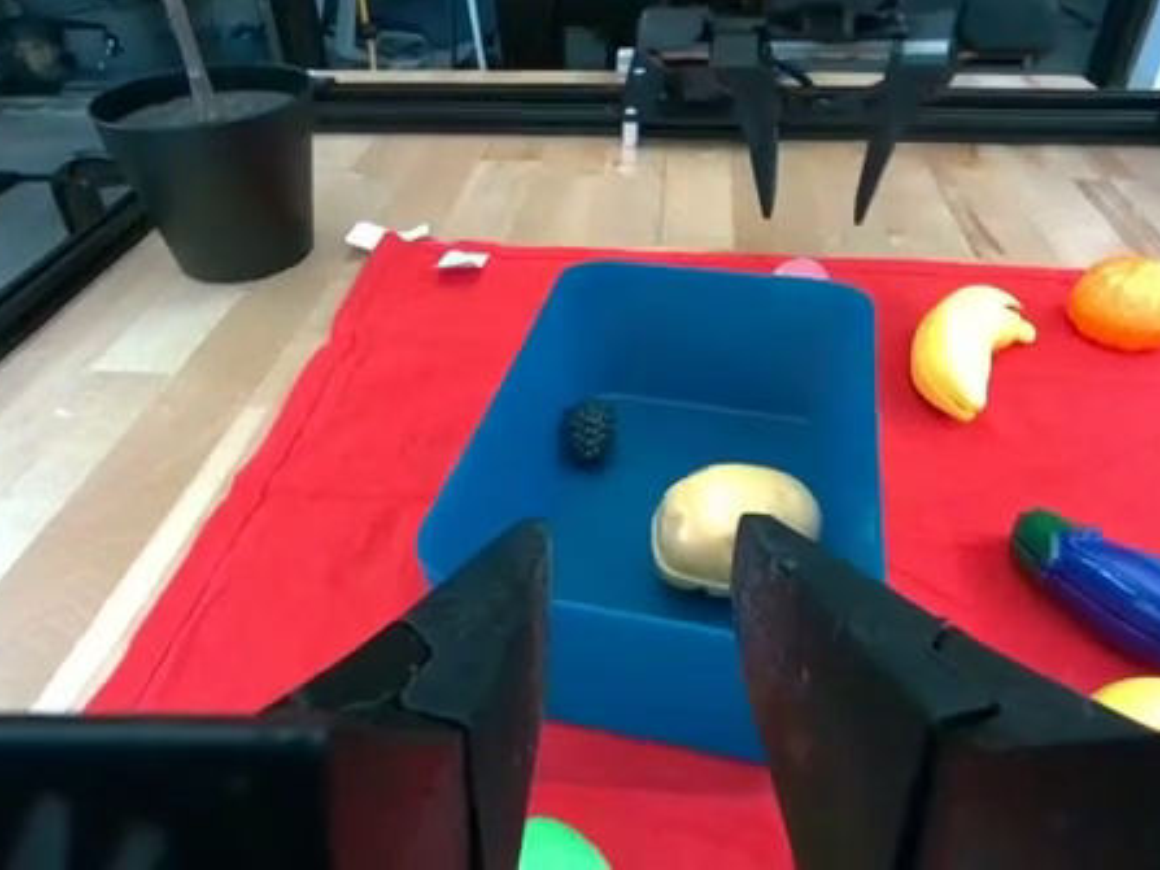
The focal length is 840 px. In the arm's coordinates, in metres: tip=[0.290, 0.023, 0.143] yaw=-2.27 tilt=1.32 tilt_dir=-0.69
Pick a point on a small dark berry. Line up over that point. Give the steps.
Small dark berry: at (590, 429)
Spot straight below the gripper: below the picture
Error right in the picture: about -0.006 m
Error up in the picture: about 0.201 m
Picture right, in the arm's axes = (cos(yaw), sin(yaw)) = (cos(-2.27), sin(-2.27)) = (-0.644, -0.765)
Picture up, in the arm's axes = (-sin(yaw), cos(yaw)) = (0.765, -0.644)
Move = error right * picture right + error up * picture up = -0.006 * (-0.644, -0.765) + 0.201 * (0.765, -0.644) = (0.158, -0.125) m
Target = tip + move = (0.290, 0.023) + (0.158, -0.125) = (0.448, -0.102) m
Length of the move = sqrt(0.158^2 + (-0.125)^2) = 0.201 m
Already lined up (within 0.02 m)? 0.201 >= 0.02, so no
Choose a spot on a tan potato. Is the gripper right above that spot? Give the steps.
Tan potato: at (709, 510)
Spot straight below the gripper: below the picture
Error right in the picture: about 0.033 m
Error up in the picture: about 0.136 m
Picture right, in the arm's axes = (cos(yaw), sin(yaw)) = (cos(-2.27), sin(-2.27)) = (-0.644, -0.765)
Picture up, in the arm's axes = (-sin(yaw), cos(yaw)) = (0.765, -0.644)
Move = error right * picture right + error up * picture up = 0.033 * (-0.644, -0.765) + 0.136 * (0.765, -0.644) = (0.083, -0.113) m
Target = tip + move = (0.290, 0.023) + (0.083, -0.113) = (0.373, -0.090) m
Length of the move = sqrt(0.083^2 + (-0.113)^2) = 0.140 m
Lined up (within 0.02 m)? 0.140 >= 0.02, so no
